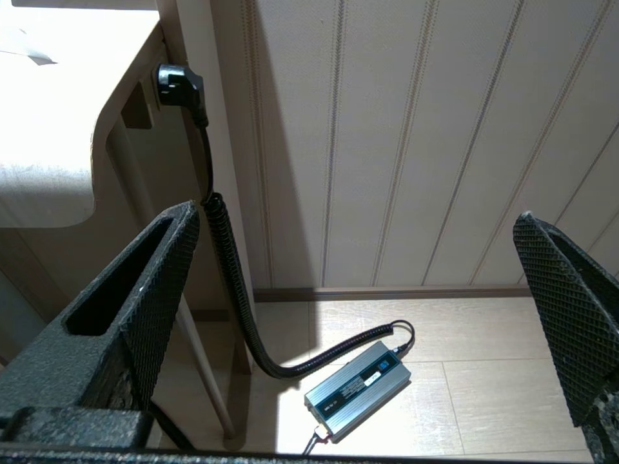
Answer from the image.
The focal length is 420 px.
Query: How far from the camera would you say point (263,51) is?
Result: Along the camera's viewing axis, point (263,51) is 61.6 centimeters out.
Query: Point (596,226) — depth?
Result: Point (596,226) lies at roughly 91.5 centimeters from the camera.
Query: distance camera point (492,49)
Result: Seen from the camera, point (492,49) lies at a depth of 61.7 centimeters.
Query: What is the distance between the camera and point (257,198)?
Result: The image puts point (257,198) at a depth of 85.6 centimeters.
Query: From this vantage point, how far off is point (554,440)?
Result: The distance from the camera to point (554,440) is 87.1 centimeters.
Query: the depth at point (340,121)?
Result: Point (340,121) appears at a camera distance of 71.7 centimeters.
Query: Tell me how far into the scene point (512,366) sits, measured from the camera.
Result: Point (512,366) is at a depth of 99.3 centimeters.
